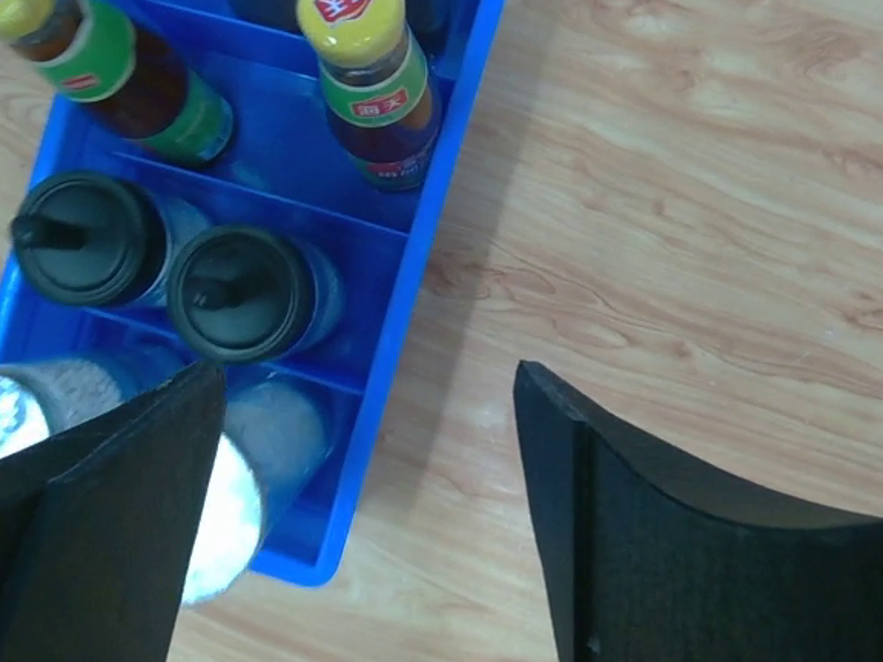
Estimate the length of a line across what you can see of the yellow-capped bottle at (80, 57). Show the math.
True span ≈ 4.0 cm
Opposite edges: (57, 90), (118, 7)
Span in the image = √((118 − 57)² + (90 − 7)²) = 103 px
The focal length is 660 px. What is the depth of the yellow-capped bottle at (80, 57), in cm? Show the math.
Depth = focal length × true span / span in the image = 660 × 4.0 / 103 = 25.6 cm
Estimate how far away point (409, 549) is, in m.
0.389
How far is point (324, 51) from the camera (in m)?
0.204
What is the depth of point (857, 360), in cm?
37.2
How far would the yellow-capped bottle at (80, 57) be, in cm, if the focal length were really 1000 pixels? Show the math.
Depth = focal length × true span / span in the image = 1000 × 4.0 / 103 = 38.8 cm
